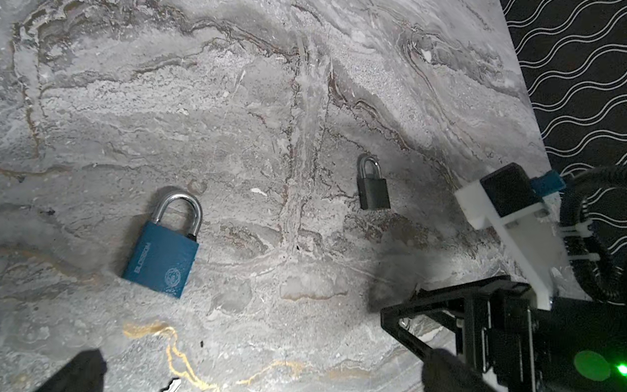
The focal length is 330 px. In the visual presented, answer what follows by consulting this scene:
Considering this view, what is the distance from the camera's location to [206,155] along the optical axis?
0.239 m

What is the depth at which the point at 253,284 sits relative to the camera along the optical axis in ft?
0.801

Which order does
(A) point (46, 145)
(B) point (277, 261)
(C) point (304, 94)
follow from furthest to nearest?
(C) point (304, 94) → (B) point (277, 261) → (A) point (46, 145)

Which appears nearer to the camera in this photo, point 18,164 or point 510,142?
point 18,164

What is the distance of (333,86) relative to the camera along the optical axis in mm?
341

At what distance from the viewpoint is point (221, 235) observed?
23.5 cm

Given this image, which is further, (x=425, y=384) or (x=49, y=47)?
(x=49, y=47)

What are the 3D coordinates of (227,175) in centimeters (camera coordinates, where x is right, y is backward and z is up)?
(-6.7, -24.7, 1.5)

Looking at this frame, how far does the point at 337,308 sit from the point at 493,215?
13.5 cm

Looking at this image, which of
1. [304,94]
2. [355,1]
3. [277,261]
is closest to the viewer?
[277,261]

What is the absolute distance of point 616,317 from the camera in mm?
228

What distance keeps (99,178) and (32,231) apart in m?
0.045

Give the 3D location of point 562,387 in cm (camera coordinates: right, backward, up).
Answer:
(14.6, -23.0, -10.7)

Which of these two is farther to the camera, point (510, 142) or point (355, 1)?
point (510, 142)

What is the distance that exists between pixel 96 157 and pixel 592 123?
2.462 feet

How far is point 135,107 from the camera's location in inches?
8.33

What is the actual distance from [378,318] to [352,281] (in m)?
0.041

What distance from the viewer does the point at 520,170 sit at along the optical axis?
0.867 feet

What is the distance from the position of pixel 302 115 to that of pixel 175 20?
12.9 cm

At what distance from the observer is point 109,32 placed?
8.24 inches

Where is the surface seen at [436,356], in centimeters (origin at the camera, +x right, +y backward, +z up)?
(3.2, -9.8, -4.0)

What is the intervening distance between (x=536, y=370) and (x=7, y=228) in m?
0.319

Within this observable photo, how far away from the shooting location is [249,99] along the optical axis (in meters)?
0.273
